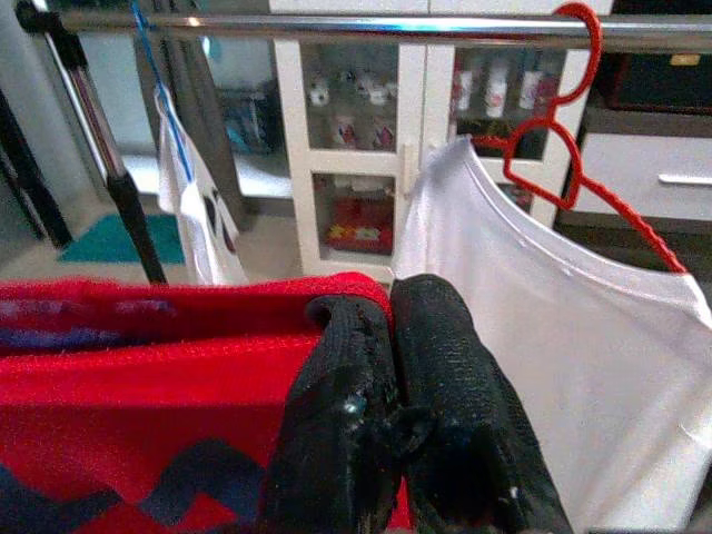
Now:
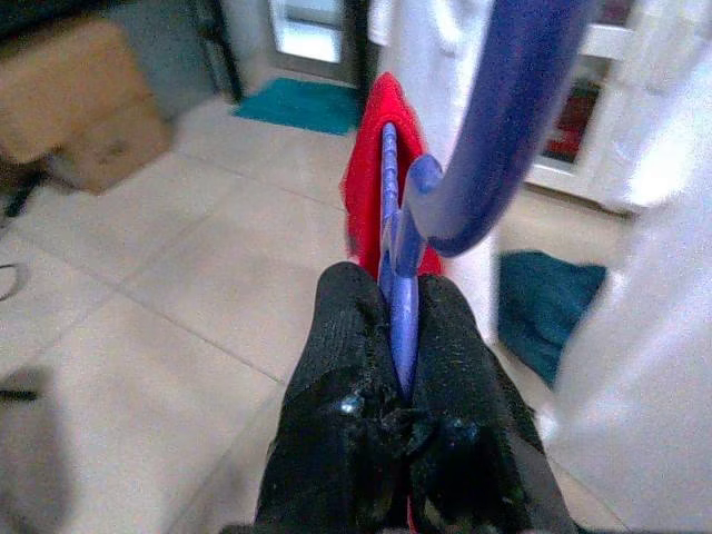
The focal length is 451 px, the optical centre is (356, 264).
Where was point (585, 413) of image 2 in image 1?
hidden
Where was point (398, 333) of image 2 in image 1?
moved
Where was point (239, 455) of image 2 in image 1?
out of view
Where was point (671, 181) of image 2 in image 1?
hidden
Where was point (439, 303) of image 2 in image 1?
on the gripper
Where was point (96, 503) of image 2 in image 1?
out of view
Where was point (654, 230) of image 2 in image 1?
hidden
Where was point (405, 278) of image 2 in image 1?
moved
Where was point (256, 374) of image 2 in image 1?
out of view
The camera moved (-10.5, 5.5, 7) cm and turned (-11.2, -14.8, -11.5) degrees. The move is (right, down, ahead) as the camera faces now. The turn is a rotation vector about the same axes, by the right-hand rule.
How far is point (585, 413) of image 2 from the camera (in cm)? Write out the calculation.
Same point in image 1: hidden, so can't triangulate
Estimated depth ≈ 68.9 cm
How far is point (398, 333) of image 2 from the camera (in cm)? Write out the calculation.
Same point in image 1: it moved, so can't triangulate
Estimated depth ≈ 7.3 cm
